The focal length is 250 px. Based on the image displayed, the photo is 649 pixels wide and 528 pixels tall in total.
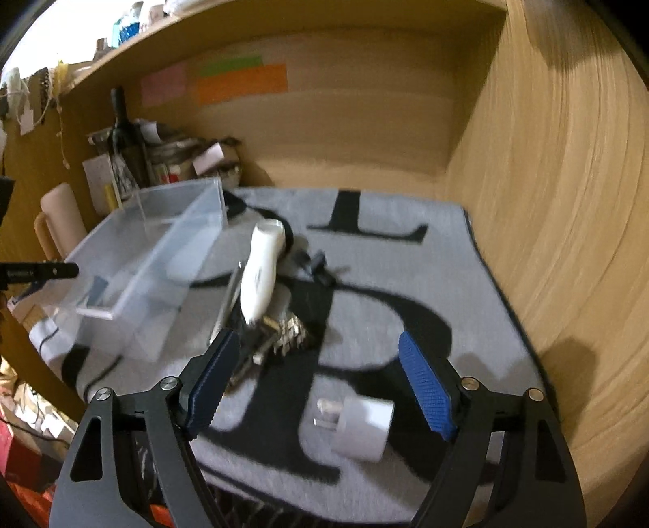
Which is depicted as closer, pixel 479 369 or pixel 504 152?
pixel 479 369

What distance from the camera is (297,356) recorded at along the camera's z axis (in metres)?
0.19

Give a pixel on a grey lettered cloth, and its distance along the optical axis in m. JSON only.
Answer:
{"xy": [405, 284], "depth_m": 0.258}

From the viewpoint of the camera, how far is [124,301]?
0.466ft

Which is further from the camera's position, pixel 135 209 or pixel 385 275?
pixel 135 209

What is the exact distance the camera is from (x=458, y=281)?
0.833ft

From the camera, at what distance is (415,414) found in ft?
0.48

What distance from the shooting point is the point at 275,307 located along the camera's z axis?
0.24 metres

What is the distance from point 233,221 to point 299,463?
13.63 inches

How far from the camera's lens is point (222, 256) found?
306 millimetres

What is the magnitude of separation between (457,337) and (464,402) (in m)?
0.16

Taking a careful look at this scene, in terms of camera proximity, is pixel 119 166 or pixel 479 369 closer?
pixel 479 369

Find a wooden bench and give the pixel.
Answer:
(539, 260)

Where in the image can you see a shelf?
[283,16]

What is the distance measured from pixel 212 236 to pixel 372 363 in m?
0.27

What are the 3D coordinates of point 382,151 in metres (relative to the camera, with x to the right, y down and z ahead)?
(0.125, -0.231, 0.439)

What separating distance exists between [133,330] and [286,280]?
165 millimetres

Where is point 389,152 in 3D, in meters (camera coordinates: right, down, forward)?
(0.138, -0.229, 0.437)

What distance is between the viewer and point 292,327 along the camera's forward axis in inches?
7.51

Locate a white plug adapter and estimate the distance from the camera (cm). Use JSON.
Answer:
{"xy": [360, 426], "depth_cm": 12.5}

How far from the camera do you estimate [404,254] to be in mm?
302
